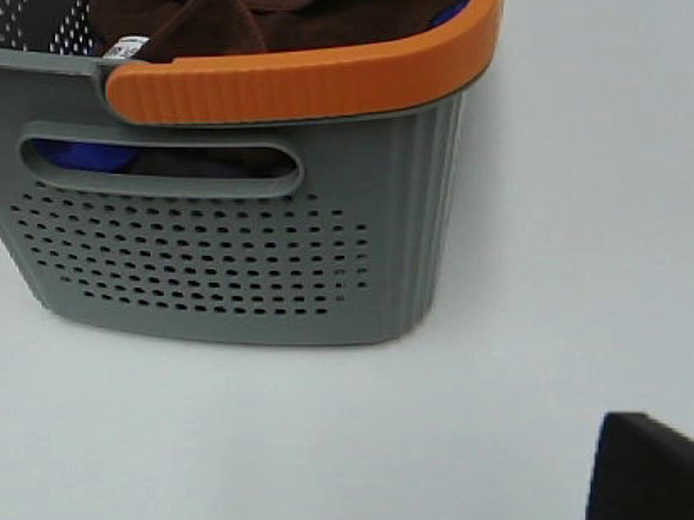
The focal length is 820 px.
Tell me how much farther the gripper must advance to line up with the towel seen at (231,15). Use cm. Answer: To be level with the towel seen at (231,15), the gripper must still advance 39.0 centimetres.
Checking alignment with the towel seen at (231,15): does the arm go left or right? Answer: For alignment with the towel seen at (231,15), the direction of travel is left.
